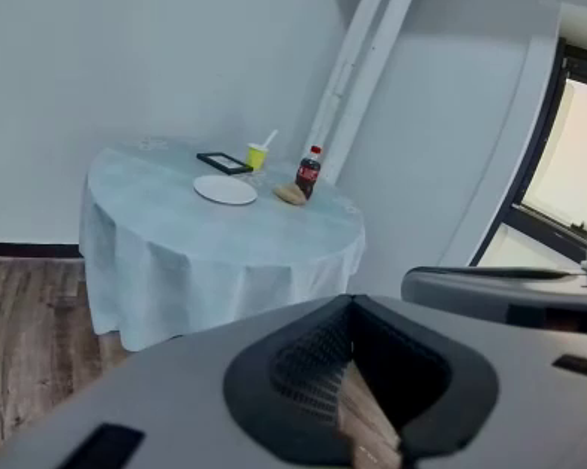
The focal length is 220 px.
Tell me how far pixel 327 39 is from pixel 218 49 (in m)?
0.643

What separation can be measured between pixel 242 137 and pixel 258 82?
0.303 m

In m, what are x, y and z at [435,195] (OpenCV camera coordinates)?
(0.557, -0.138, 0.762)

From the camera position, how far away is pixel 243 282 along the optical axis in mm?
377

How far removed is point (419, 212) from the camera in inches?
32.56

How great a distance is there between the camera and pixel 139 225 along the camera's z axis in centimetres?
35.4

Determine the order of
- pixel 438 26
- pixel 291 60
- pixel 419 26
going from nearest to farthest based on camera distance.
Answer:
1. pixel 438 26
2. pixel 419 26
3. pixel 291 60

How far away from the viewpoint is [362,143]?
100.1 cm

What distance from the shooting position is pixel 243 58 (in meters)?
0.894

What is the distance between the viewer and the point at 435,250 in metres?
0.791

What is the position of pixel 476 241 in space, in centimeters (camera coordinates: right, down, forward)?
(65.7, 5.6, 66.3)

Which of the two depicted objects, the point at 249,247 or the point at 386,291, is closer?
the point at 249,247

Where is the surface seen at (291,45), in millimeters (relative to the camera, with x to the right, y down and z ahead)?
(-60, -988, 946)

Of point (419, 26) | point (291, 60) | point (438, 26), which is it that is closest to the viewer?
point (438, 26)

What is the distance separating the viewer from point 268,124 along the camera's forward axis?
3.846 feet

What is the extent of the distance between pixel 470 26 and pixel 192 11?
1202 millimetres

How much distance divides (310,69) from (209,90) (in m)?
0.590

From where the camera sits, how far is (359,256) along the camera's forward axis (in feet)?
2.146

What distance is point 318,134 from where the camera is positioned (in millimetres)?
980

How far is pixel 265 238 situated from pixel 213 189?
0.670 ft

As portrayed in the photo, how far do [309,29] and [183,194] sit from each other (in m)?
1.146

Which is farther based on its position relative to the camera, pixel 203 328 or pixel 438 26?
pixel 438 26

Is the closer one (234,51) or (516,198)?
(516,198)
